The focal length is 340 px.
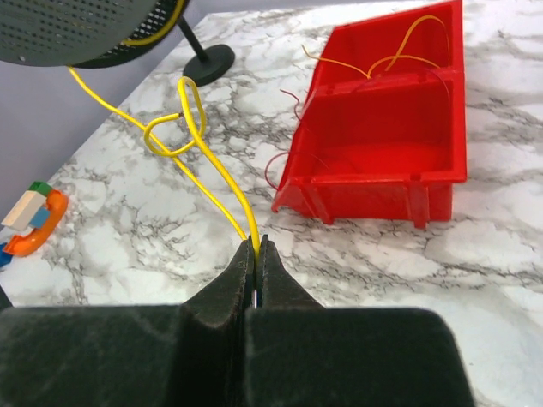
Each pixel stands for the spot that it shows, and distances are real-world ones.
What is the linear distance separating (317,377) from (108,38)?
0.246m

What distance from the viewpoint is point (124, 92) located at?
0.757 meters

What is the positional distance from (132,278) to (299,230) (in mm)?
224

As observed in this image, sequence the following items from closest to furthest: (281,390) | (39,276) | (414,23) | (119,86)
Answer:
(281,390), (414,23), (39,276), (119,86)

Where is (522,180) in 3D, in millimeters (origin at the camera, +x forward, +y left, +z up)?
(300, -228, 21)

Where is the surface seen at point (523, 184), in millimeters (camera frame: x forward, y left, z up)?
(298, -227, 17)

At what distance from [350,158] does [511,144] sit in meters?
0.157

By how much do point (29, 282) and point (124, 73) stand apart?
47.7cm

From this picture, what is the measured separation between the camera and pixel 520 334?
0.240m

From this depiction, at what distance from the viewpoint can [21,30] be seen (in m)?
0.209

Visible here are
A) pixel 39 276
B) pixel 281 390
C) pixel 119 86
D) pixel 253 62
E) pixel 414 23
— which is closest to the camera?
pixel 281 390

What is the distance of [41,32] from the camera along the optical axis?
0.210 metres

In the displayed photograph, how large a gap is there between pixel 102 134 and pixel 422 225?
62.9 centimetres

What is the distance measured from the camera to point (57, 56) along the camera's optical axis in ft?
0.716

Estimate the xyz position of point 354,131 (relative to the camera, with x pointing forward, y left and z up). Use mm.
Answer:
(377, -93, 81)

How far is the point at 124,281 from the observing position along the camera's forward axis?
42.6 centimetres

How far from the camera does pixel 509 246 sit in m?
0.274

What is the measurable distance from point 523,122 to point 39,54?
0.418 m

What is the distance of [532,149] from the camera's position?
31.3 centimetres

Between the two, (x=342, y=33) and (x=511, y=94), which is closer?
(x=511, y=94)

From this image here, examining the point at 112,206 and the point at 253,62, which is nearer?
the point at 112,206

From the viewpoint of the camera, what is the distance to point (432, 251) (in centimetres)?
29.7

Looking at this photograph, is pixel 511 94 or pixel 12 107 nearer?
pixel 511 94
